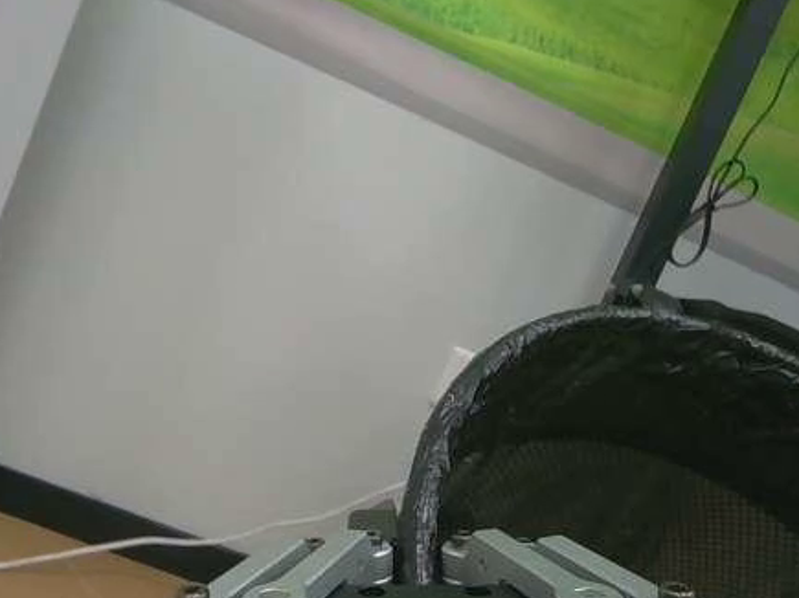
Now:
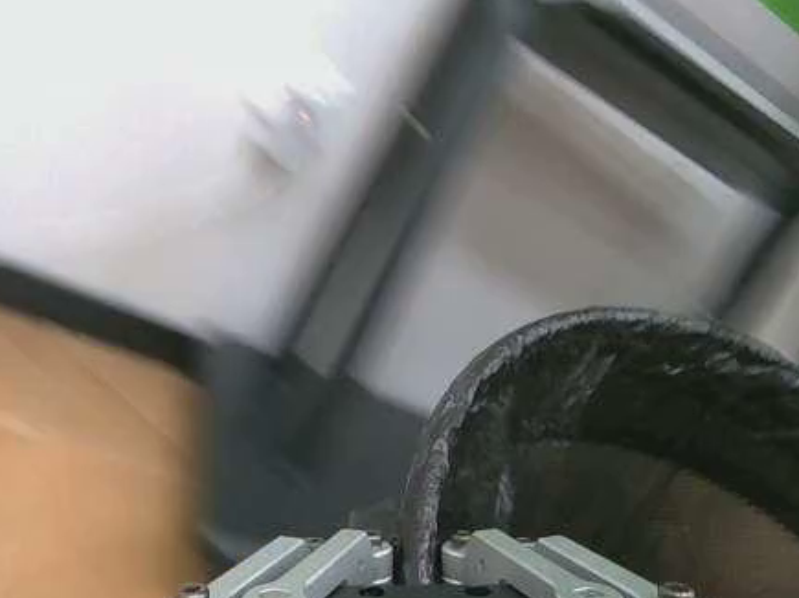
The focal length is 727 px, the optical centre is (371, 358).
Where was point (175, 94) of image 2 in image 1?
[361, 391]
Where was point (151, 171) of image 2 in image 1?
[340, 456]
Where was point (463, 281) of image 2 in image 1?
hidden
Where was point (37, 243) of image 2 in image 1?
[242, 523]
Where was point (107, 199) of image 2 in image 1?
[302, 482]
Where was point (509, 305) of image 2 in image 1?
hidden
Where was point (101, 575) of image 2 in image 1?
out of view
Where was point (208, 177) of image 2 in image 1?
[388, 457]
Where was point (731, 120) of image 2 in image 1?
out of view
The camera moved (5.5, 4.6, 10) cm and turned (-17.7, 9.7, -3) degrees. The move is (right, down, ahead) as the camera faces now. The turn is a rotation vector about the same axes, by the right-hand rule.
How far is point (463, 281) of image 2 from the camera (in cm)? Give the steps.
In image 1: hidden, so can't triangulate
Depth by eye ≈ 103.0 cm
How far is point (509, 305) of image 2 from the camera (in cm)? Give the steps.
In image 1: hidden, so can't triangulate
Depth by eye ≈ 106.4 cm
